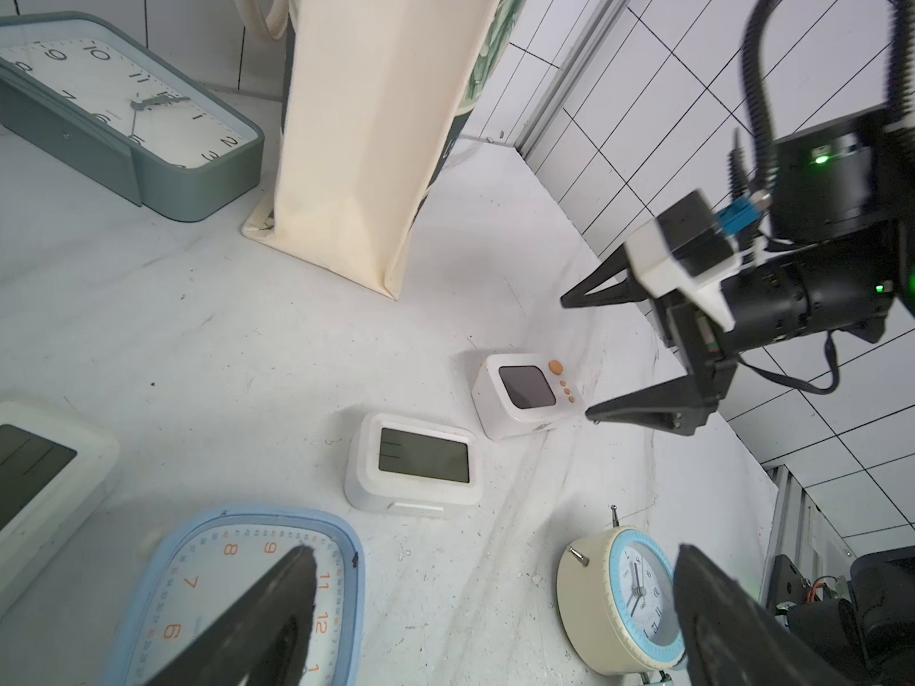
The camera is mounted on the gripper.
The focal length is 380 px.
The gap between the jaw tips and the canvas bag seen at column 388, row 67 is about 25 centimeters.
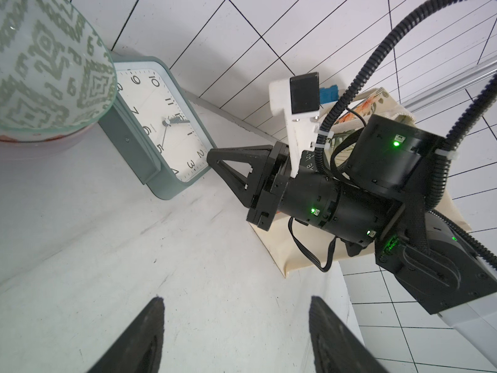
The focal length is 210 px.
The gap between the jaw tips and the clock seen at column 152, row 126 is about 20 centimeters.
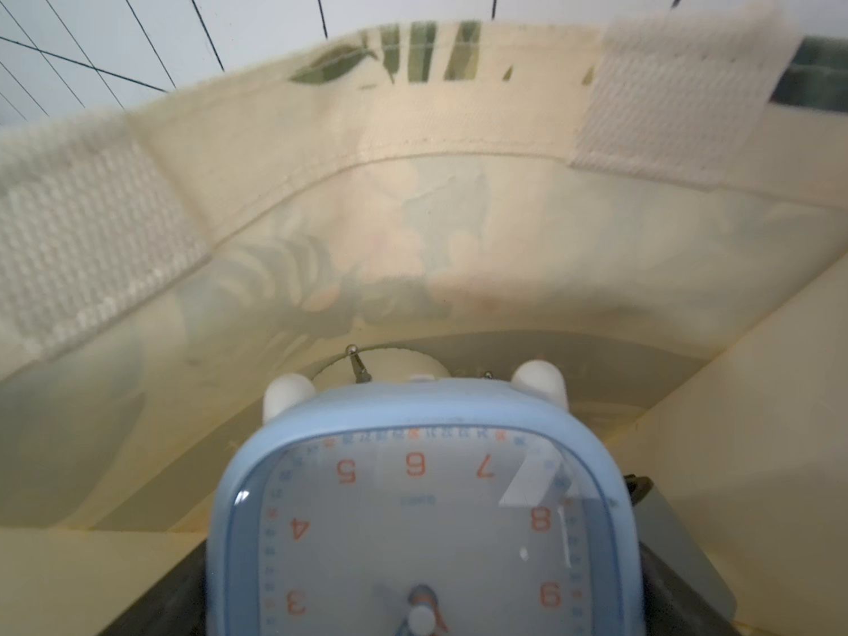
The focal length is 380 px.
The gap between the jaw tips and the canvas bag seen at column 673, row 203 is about 11 centimeters.
